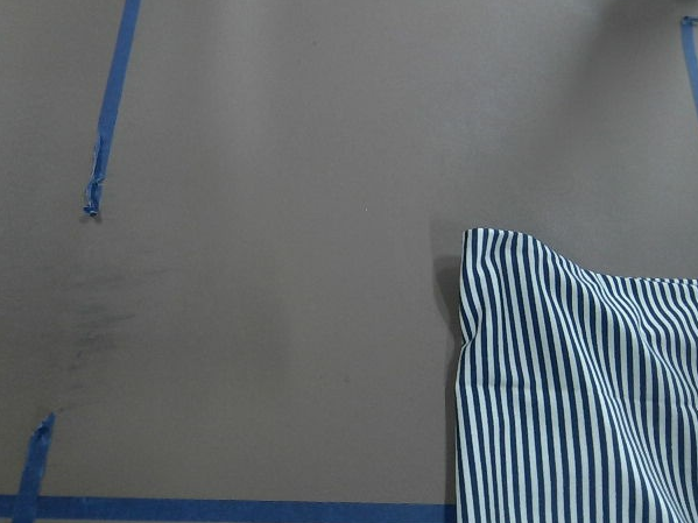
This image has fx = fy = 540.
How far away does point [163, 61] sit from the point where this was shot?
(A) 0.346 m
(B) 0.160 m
(A) 0.346 m
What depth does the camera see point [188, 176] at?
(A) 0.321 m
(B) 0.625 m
(A) 0.321 m
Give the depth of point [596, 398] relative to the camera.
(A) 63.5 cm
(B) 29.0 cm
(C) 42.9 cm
(B) 29.0 cm
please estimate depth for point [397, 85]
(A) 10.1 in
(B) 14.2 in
(B) 14.2 in
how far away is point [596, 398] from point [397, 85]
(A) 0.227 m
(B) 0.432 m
(A) 0.227 m
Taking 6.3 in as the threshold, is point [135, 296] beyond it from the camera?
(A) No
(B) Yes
(B) Yes
